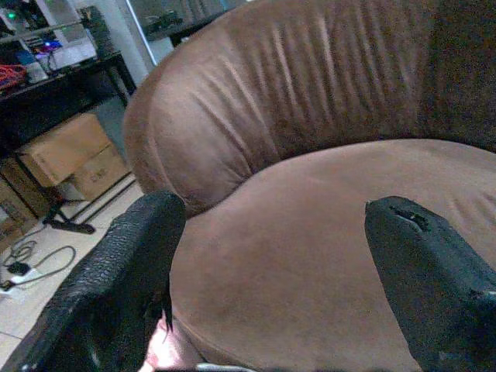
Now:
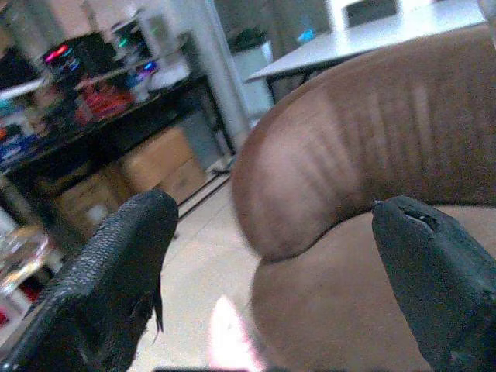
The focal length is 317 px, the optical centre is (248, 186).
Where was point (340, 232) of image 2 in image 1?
[254, 179]
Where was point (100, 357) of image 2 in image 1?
on the gripper
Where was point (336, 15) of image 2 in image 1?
out of view
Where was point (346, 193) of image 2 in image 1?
[257, 138]
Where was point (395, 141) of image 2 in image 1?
[301, 76]
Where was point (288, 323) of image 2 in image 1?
[194, 271]
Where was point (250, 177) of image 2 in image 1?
[145, 120]
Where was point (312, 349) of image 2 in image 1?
[219, 291]
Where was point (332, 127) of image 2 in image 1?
[236, 66]
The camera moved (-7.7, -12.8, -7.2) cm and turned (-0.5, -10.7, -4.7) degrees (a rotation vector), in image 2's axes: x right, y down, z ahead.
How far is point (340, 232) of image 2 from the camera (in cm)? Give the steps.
Same point in image 1: (254, 179)
Lens distortion: small
Without the rotation = (254, 179) rotated by (0.5, 10.7, 4.7) degrees = (315, 179)
Shift in y = 179 - 232 = -53 px
Pixels from centre = 179 - 186 = -7 px
Depth = (focal length × move down - pixels from centre × move ahead) / shift = (317 × (-12.8) - (-7) × (-7.2)) / (-53) = (-4057.6 - 50.4) / (-53) = -4108 / (-53) = 77.5 cm
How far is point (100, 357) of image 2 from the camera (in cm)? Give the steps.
Same point in image 1: it moves with the camera, so can't triangulate
Depth ≈ 6.6 cm
